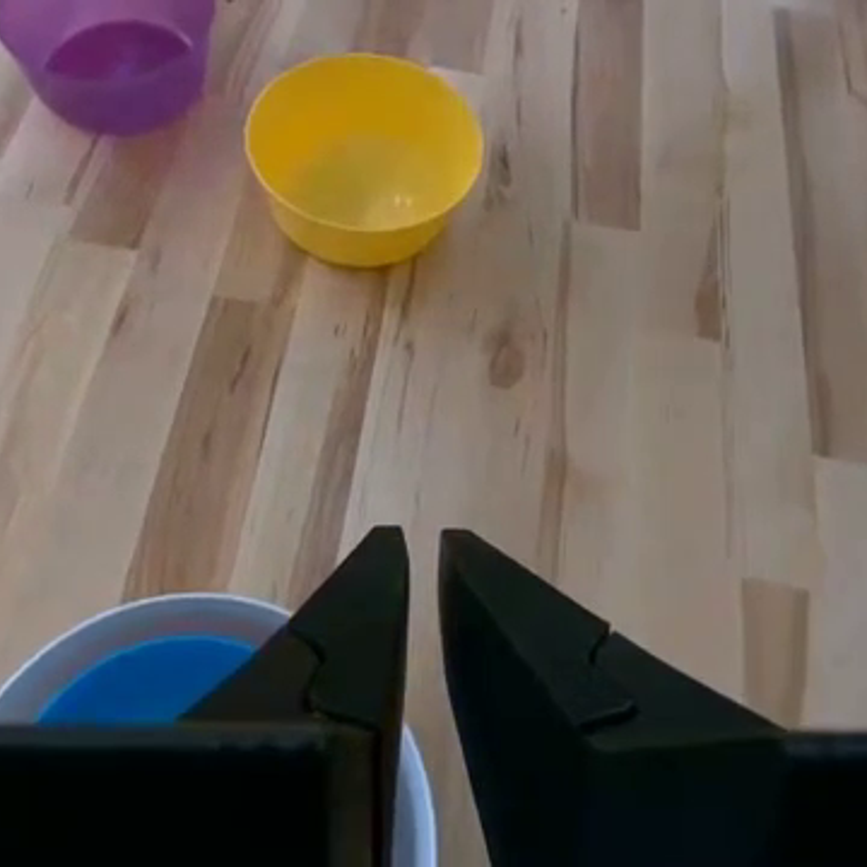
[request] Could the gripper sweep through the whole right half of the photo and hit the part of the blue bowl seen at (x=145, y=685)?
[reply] no
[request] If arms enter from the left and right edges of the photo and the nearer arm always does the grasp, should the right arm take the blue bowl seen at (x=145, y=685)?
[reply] no
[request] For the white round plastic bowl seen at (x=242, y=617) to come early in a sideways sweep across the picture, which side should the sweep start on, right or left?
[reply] left
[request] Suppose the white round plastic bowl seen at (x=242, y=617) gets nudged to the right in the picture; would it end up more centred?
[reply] yes
